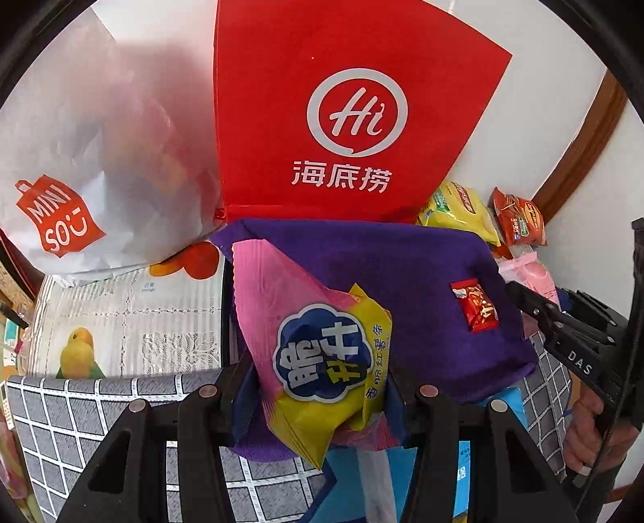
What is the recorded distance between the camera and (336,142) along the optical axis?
0.195 meters

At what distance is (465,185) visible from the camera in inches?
15.81

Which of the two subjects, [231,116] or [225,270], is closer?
[231,116]

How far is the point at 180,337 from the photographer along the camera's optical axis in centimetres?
19.1

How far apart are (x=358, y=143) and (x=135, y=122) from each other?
0.186 metres

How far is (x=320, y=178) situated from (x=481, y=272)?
24.6 centimetres

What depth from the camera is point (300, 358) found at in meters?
0.080

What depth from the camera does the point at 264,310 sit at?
8.8 cm

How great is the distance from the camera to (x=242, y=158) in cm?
19.2

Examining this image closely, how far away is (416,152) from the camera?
0.682 feet

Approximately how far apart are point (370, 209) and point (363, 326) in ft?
0.648

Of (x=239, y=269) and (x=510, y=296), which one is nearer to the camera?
(x=239, y=269)

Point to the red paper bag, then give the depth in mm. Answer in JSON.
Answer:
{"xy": [342, 120], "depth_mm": 178}

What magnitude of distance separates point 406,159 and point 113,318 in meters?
0.329

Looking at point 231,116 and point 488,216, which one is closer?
point 231,116

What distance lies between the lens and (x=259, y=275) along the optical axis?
0.309ft

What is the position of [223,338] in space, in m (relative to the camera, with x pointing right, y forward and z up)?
(-0.073, 0.169, -0.056)

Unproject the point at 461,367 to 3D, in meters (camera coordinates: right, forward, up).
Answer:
(0.146, 0.214, -0.107)
